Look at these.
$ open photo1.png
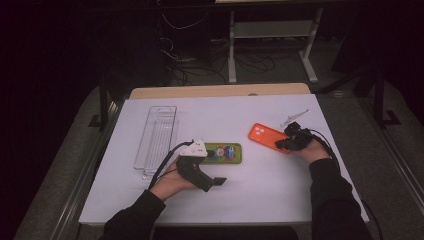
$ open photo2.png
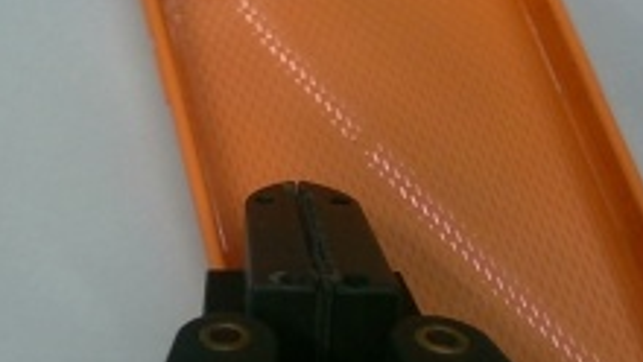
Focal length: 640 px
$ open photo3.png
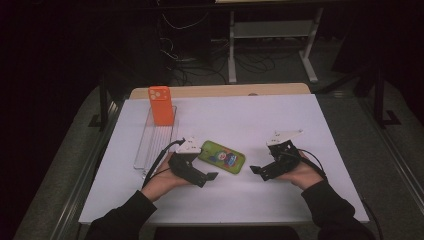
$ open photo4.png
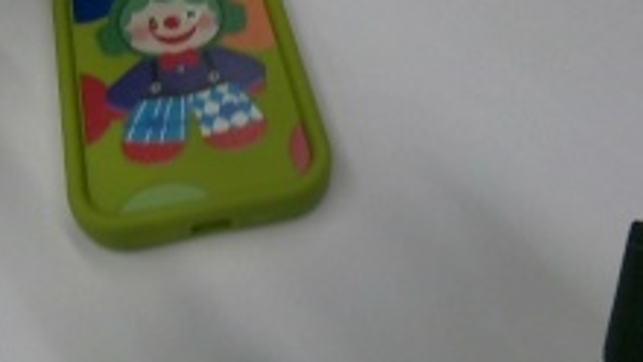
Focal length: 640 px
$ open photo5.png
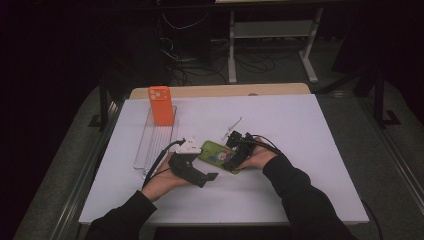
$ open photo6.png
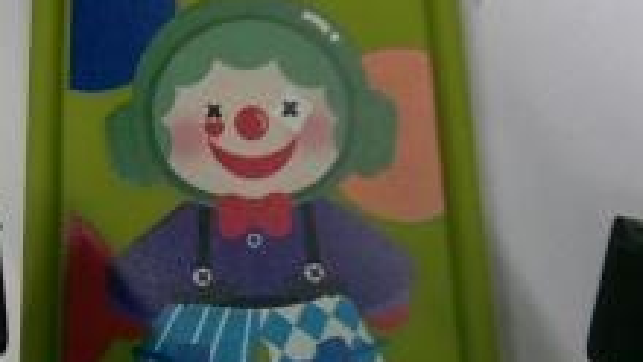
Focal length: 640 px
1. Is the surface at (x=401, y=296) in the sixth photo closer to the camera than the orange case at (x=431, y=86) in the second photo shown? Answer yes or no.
yes
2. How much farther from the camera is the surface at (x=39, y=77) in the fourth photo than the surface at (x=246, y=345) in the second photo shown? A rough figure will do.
14 cm
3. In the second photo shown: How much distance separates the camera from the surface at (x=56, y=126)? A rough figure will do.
about 12 cm
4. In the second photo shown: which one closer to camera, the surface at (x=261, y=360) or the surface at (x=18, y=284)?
the surface at (x=261, y=360)
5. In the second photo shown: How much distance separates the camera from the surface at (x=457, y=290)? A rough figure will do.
about 10 cm
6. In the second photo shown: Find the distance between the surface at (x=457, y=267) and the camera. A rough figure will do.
about 10 cm
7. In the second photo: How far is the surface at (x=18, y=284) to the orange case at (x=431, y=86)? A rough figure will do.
about 9 cm
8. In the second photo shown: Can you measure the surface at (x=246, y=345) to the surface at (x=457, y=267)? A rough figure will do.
about 5 cm
